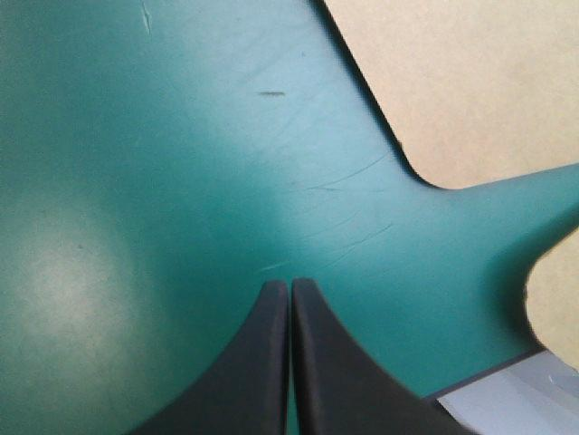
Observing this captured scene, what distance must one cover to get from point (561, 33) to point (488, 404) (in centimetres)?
14.3

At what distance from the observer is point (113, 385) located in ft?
0.531

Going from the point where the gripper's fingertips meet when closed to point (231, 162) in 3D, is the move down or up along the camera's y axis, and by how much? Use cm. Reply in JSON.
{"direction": "up", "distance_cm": 4.3}

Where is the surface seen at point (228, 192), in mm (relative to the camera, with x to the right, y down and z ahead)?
(-21, -1, 163)

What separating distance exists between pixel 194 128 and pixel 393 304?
0.099 metres

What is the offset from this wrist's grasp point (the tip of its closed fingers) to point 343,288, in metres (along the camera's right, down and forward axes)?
(0.020, 0.003, 0.048)

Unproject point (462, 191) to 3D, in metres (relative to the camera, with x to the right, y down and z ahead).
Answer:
(0.067, -0.001, 0.170)

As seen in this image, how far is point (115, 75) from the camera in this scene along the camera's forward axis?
0.519ft

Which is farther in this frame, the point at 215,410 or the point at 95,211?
the point at 95,211

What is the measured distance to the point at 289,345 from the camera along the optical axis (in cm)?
10.2

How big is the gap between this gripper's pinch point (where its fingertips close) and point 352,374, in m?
0.047

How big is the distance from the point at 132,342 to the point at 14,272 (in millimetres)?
47

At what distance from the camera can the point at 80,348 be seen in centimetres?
16.0

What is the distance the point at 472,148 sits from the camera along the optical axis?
0.168 m

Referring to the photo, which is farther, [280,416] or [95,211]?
[95,211]

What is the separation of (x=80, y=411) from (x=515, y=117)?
19.1 centimetres

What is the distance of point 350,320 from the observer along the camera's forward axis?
0.552 ft

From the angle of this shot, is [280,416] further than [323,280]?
No

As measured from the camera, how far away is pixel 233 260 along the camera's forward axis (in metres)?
0.164

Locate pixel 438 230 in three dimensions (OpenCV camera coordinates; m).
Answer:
(0.058, 0.013, 0.170)

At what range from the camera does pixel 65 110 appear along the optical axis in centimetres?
15.7

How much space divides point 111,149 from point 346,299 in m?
0.101

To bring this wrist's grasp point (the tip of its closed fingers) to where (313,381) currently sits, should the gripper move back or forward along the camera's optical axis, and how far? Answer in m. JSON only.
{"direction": "back", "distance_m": 0.048}

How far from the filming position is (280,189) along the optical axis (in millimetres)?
165

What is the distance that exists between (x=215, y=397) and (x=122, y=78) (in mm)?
125
